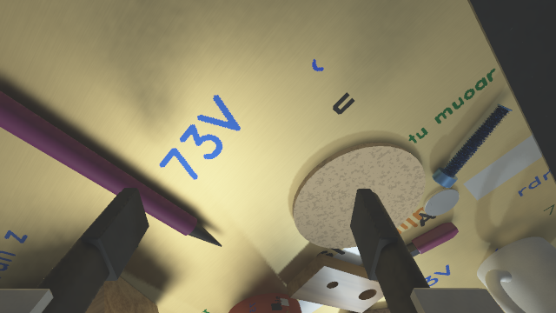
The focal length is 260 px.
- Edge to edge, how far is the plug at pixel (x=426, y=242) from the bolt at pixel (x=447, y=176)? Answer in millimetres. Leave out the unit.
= 51
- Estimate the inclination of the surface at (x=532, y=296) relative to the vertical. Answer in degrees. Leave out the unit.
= 0
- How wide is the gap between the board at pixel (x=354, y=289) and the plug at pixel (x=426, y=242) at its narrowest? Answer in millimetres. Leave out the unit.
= 29
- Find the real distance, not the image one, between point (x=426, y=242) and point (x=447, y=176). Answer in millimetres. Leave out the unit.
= 68
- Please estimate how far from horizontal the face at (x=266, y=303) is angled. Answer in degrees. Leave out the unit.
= 87
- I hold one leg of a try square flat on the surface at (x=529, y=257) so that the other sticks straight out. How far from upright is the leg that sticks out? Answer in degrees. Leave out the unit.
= 90
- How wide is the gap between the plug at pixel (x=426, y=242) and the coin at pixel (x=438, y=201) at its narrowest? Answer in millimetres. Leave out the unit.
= 13
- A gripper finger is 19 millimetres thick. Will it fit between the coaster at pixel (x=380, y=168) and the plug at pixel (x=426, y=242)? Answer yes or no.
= Yes.
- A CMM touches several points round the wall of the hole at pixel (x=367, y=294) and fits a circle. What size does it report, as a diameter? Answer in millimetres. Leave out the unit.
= 17
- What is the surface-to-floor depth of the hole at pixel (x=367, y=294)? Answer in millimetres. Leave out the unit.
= 6
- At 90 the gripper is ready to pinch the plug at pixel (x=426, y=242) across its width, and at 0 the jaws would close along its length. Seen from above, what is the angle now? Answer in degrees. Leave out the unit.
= 36
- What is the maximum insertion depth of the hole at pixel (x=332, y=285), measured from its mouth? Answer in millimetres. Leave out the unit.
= 3
